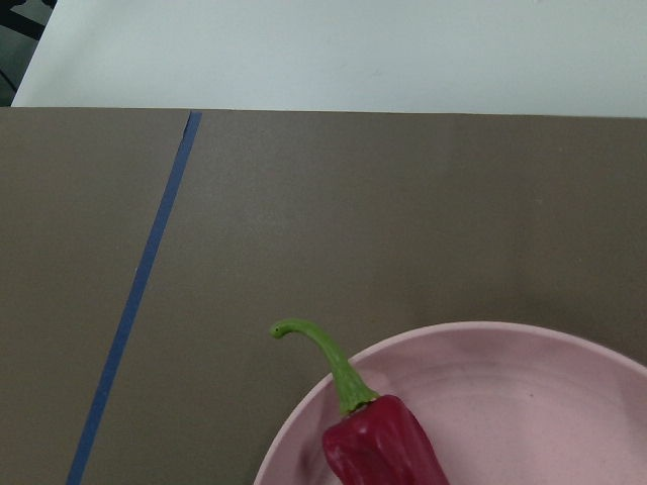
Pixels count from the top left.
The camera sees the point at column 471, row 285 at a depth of 22.2cm.
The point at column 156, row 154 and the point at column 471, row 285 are 22.6cm apart.
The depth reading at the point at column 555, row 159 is 22.6cm.
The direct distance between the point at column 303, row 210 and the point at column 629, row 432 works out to 18.1cm.
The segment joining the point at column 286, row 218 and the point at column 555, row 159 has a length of 14.2cm.
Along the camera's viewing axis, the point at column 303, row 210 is 26.8cm out.
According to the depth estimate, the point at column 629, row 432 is 17.6cm from the camera.
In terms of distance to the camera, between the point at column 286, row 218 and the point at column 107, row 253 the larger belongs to the point at column 107, row 253.
